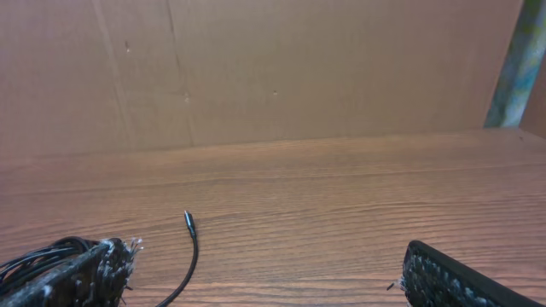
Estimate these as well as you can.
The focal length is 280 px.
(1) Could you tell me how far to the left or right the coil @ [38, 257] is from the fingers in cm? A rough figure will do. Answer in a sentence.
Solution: That's 28 centimeters left.
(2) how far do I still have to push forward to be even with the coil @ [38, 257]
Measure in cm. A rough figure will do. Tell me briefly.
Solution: Around 17 centimeters to go.
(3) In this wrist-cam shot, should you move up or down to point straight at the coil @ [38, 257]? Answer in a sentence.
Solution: Camera frame says down.
